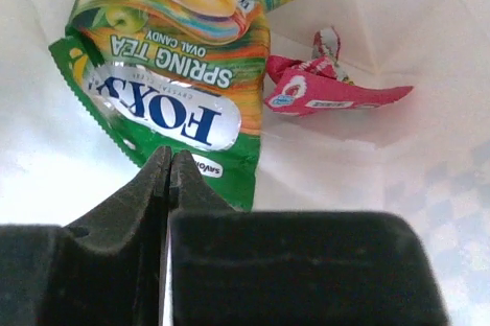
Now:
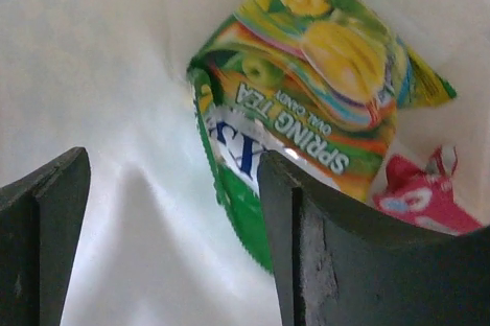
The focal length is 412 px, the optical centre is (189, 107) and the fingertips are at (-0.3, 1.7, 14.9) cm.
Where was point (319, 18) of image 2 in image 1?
out of view
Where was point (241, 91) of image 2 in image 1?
[115, 44]
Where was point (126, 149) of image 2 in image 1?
[22, 136]
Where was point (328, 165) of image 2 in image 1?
[215, 83]
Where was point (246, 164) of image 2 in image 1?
[139, 109]
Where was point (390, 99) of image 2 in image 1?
[254, 4]
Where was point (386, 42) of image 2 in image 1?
out of view
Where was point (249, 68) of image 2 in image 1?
[114, 20]
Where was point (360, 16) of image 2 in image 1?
out of view
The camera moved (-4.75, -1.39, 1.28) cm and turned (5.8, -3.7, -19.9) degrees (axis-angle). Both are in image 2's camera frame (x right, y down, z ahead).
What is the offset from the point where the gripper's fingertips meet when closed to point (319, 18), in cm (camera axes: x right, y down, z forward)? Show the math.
Match in image 1: out of view, so can't triangulate
Estimated depth ≈ 22.7 cm
Right of the camera = (x - centre x) · depth / focal length = (319 - 189) · 22.7 / 412 = 7.2 cm
Down from the camera = (y - centre y) · depth / focal length = (18 - 107) · 22.7 / 412 = -4.9 cm
Offset = (right, down, depth) - fingertips = (7.2, -4.9, 22.7) - (-0.3, 1.7, 14.9) = (7.5, -6.6, 7.8) cm
Between the fingers? no
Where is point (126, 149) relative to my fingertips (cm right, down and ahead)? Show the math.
Match in image 1: (22, 136)
Lens distortion: small
Without the rotation = (22, 136) rotated by (-5.8, 3.7, 19.9) degrees = (44, 123)
Parallax in x = 44 - 126 = -82 px
Pixels from centre = 44 - 189 = -145 px
Depth = (focal length · move right - pixels from centre · move ahead) / parallax = (412 · (-4.75) - (-145) · 1.28) / (-82) = (-1957 - (-185.6)) / (-82) = -1771.4 / (-82) = 21.6 cm
Right of the camera = (x - centre x) · depth / focal length = (126 - 189) · 21.6 / 412 = -3.3 cm
Down from the camera = (y - centre y) · depth / focal length = (149 - 107) · 21.6 / 412 = 2.2 cm
Offset = (right, down, depth) - fingertips = (-3.3, 2.2, 21.6) - (-0.3, 1.7, 14.9) = (-3.0, 0.5, 6.7) cm
Between the fingers? no
